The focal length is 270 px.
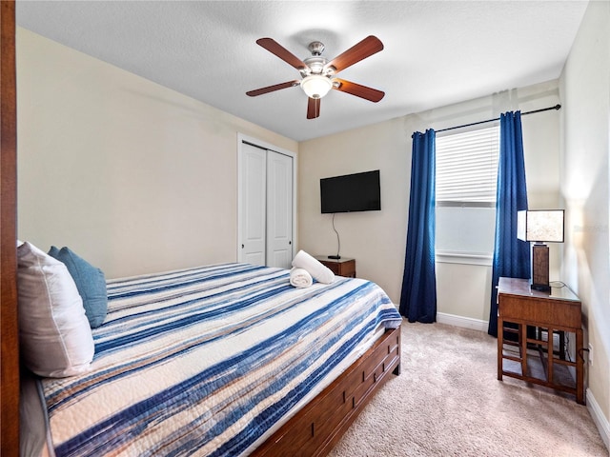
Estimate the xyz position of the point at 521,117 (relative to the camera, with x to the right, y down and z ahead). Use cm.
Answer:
(226, -116, 287)

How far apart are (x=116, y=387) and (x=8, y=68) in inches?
34.2

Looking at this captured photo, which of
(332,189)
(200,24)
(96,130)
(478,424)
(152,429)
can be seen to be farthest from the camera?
(332,189)

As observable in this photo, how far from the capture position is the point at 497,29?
2.01 meters

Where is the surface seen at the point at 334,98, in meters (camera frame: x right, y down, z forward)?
(0.33, -1.47, 3.11)

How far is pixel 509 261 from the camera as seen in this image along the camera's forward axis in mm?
2787

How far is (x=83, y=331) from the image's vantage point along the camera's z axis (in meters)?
0.91

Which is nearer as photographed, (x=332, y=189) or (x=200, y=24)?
(x=200, y=24)

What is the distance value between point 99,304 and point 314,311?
105 cm

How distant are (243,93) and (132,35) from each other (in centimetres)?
114

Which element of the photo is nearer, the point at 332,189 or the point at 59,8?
the point at 59,8

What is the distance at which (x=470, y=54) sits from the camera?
2.30 meters

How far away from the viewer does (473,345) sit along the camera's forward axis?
2.74 meters

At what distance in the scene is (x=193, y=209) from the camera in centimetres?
320

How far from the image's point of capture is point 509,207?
2.80 m

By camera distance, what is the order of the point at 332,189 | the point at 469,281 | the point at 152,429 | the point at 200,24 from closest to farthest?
the point at 152,429 → the point at 200,24 → the point at 469,281 → the point at 332,189

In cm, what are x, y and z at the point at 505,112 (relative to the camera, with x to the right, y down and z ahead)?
(213, -123, 291)

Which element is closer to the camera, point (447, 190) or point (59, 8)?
point (59, 8)

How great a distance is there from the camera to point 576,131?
7.02ft

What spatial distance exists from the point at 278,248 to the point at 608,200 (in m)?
3.59

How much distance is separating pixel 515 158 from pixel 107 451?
11.9ft

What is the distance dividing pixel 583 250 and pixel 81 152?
4.01 metres

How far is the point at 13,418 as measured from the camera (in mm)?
626
